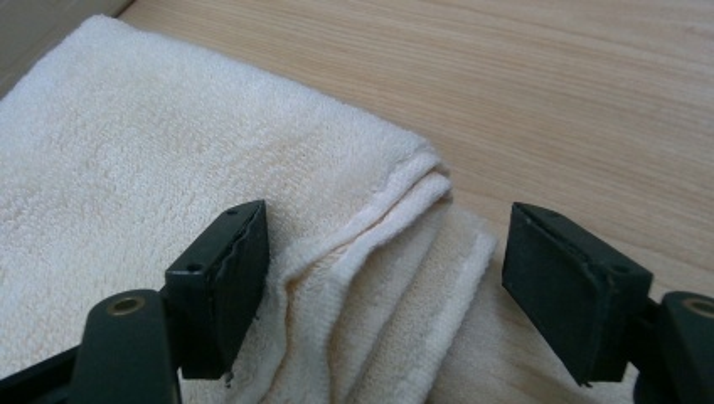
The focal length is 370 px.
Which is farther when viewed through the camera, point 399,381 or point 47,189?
point 47,189

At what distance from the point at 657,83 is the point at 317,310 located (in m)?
0.143

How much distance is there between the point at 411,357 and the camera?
0.081 m

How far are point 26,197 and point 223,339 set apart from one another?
0.086 meters

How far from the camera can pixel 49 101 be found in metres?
0.115

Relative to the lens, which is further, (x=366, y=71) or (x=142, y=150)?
(x=366, y=71)

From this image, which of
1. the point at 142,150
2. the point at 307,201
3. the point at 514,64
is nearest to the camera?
the point at 307,201

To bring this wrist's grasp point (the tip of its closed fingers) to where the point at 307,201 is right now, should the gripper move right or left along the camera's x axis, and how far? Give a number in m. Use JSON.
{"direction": "left", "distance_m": 0.020}

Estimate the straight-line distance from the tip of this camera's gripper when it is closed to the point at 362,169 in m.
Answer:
0.031

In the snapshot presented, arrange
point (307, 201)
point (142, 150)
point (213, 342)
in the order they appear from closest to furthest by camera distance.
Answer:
point (213, 342) < point (307, 201) < point (142, 150)

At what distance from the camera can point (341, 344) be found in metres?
0.079

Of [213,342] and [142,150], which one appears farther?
[142,150]

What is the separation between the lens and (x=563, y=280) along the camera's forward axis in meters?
0.072

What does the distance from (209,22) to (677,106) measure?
0.223 meters

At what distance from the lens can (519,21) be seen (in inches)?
6.21

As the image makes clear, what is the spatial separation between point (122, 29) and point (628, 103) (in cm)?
17.5

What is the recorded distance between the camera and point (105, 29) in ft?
0.369

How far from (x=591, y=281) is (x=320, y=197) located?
5.7 cm

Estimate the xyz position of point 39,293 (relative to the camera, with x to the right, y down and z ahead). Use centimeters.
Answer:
(-7.7, 2.2, 8.8)

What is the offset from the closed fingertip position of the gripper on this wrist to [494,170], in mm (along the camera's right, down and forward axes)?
(39, -19, 14)

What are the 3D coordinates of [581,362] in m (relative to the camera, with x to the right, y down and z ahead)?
(0.042, 0.030, 0.067)

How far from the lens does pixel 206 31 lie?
0.672 ft

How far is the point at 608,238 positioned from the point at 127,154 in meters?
0.146

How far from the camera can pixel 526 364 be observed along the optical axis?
0.322ft

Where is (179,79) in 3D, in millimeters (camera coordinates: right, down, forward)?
(-55, -38, 113)

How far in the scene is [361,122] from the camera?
0.301 ft

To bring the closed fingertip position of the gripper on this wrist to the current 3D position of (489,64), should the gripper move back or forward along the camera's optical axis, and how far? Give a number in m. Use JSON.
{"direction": "forward", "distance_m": 0.037}
